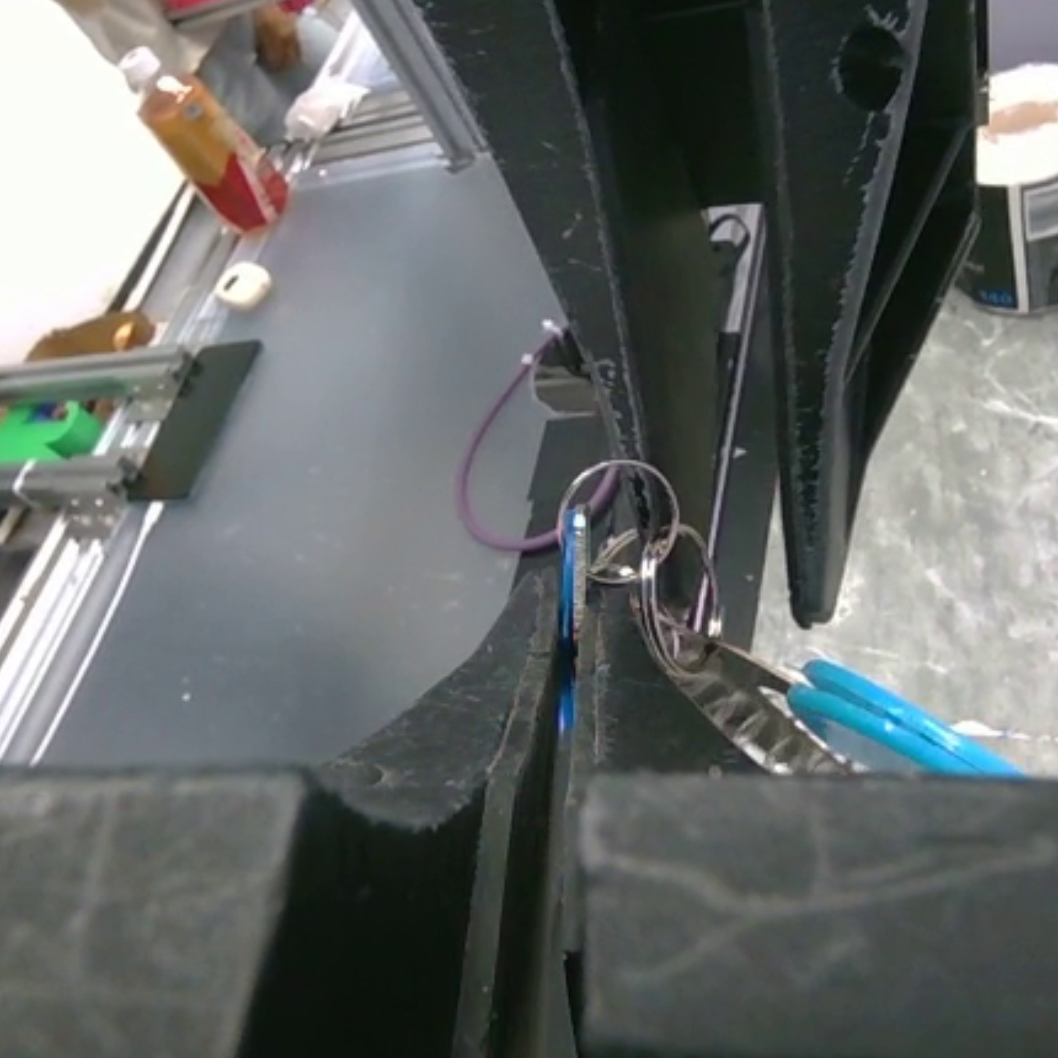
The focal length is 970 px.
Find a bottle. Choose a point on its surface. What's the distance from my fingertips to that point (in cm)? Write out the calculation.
Where the fingertips would meet: pixel (574, 595), depth ≈ 14.9 cm
Bottle: pixel (205, 141), depth ≈ 88.2 cm
Forward = object depth − fingertip depth = 88.2 − 14.9 = 73.3 cm
Right of the fingertips ≈ -36.5 cm
Down from the fingertips ≈ -32.4 cm
Distance = √(forward² + right² + down²) = √(73.3² + (-36.5)² + (-32.4)²) = 88.1 cm
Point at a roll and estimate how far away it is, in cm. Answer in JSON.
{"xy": [1051, 134], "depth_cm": 52.0}
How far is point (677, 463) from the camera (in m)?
0.161
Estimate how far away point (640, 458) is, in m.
0.149
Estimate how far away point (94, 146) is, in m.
1.775
